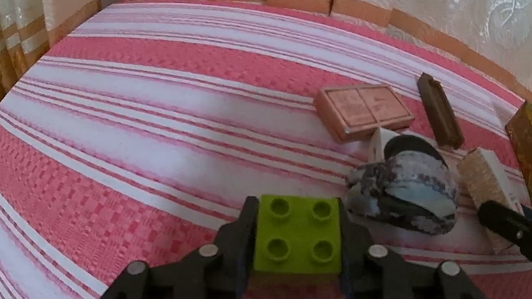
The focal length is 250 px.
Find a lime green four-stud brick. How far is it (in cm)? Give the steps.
Position in the image: (298, 236)
Edge pixels: (255, 233), (341, 236)
Size in pixels = √((341 − 255)² + (236 − 233)²) = 86 px
True size ≈ 3.2 cm
Depth = focal length × true size / size in pixels = 250 × 3.2 / 86 = 9.3 cm
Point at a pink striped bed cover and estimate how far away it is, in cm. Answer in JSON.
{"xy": [139, 130], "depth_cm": 14.8}
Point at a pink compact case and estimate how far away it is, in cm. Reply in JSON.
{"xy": [364, 112], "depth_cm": 16.8}
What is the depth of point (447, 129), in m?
0.19
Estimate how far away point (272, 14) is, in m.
0.30
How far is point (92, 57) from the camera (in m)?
0.20
